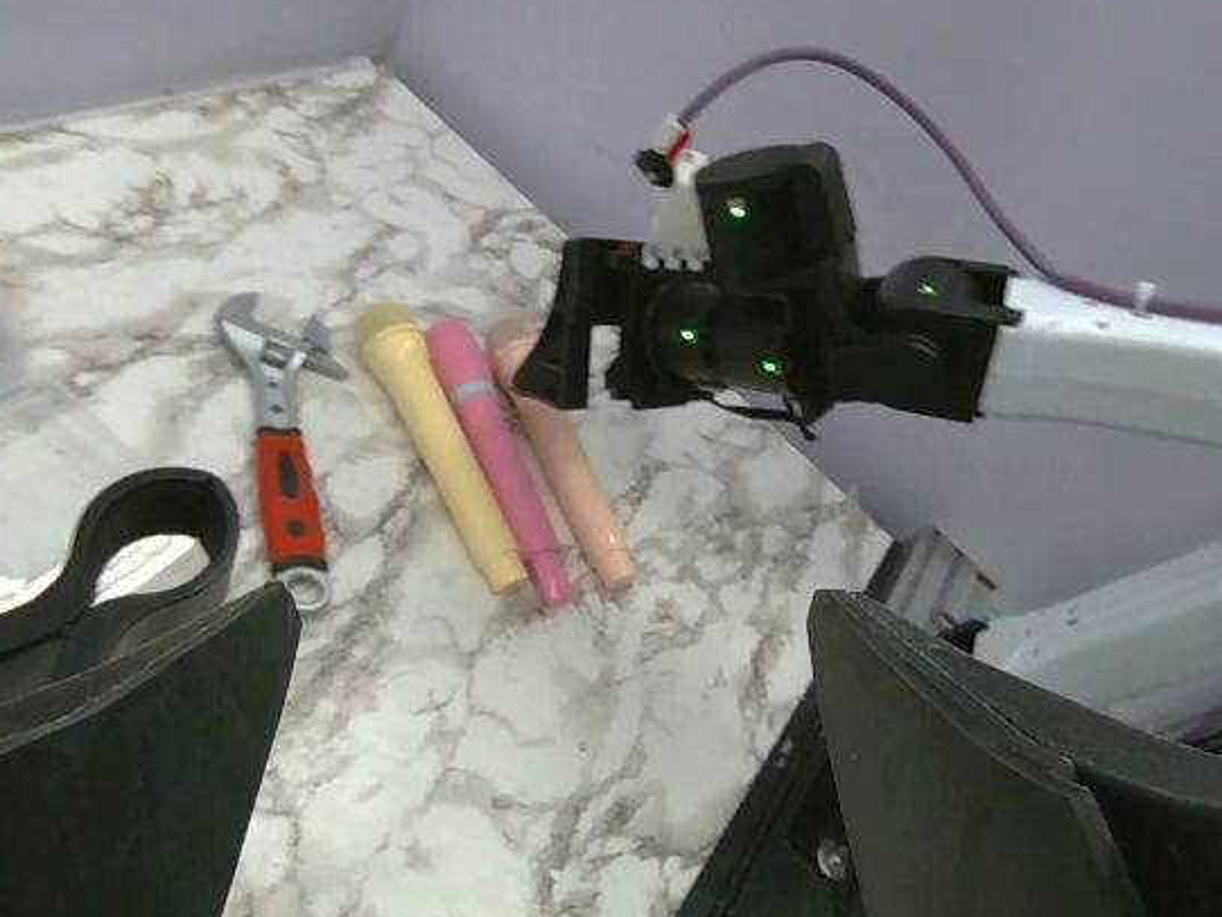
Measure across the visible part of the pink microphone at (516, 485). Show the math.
True span ~ 23.4 cm
Endpoints: (441, 321), (570, 600)
Apparent span = sqrt((570 - 441)**2 + (600 - 321)**2) = 307 px
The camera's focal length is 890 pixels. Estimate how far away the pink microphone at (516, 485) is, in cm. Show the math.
Distance from the camera = focal length * true span / apparent span = 890 * 23.4 / 307 = 67.8 cm
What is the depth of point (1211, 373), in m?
0.384
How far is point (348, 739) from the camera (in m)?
0.500
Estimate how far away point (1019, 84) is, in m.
0.655
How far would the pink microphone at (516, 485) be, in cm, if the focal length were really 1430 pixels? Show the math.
Distance from the camera = focal length * true span / apparent span = 1430 * 23.4 / 307 = 109.0 cm
